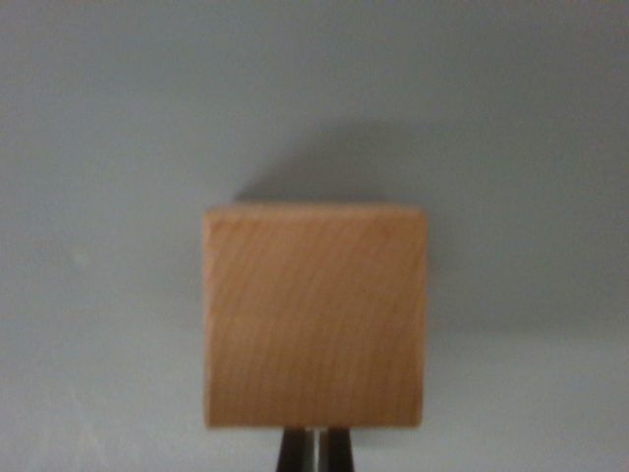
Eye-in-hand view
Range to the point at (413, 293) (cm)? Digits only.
12

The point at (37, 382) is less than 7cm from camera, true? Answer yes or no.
No

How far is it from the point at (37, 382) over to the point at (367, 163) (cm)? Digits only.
10

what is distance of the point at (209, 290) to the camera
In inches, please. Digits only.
5

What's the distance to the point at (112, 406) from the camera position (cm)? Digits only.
16

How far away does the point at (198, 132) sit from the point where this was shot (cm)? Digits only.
15

